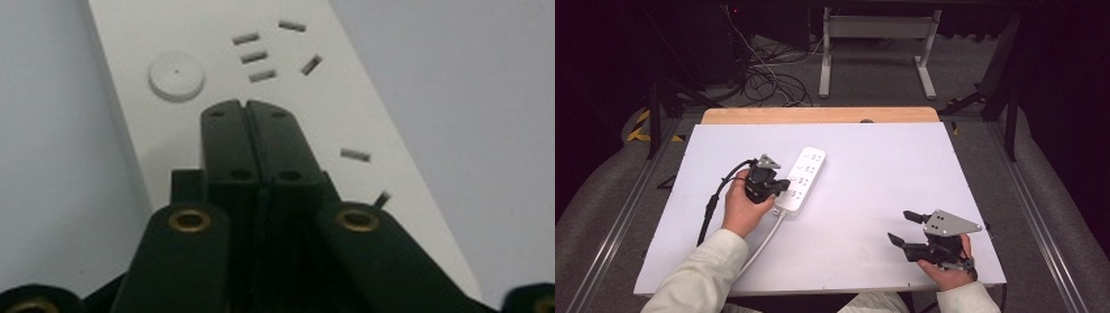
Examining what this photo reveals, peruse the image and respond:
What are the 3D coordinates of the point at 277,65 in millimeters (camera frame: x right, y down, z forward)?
(0, -26, 141)

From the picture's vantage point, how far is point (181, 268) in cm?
6.4

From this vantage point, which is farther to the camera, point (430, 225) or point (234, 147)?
point (430, 225)

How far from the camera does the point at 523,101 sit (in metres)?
0.190

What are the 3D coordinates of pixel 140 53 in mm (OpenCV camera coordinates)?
(-38, -29, 134)

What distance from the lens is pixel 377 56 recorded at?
0.187 metres

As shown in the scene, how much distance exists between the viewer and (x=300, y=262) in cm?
8.4

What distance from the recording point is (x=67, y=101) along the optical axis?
0.507 feet

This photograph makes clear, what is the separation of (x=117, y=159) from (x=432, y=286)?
110 mm

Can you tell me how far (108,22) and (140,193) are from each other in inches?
1.99

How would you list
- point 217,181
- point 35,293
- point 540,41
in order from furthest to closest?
1. point 540,41
2. point 217,181
3. point 35,293

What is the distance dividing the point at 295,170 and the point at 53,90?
0.349 ft

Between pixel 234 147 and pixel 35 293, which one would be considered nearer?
pixel 35 293

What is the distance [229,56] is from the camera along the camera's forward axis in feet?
0.456

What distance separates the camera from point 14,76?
155 millimetres

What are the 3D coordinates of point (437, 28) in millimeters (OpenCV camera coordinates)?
(59, -48, 198)

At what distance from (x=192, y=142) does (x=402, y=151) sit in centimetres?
5.6

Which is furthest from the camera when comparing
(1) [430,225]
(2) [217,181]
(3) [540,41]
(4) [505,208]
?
(3) [540,41]

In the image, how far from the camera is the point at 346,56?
14.7cm

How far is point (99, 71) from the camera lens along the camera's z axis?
15.3cm

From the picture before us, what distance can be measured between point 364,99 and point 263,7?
40 mm

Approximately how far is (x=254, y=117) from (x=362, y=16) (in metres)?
0.107

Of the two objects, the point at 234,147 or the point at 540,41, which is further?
the point at 540,41
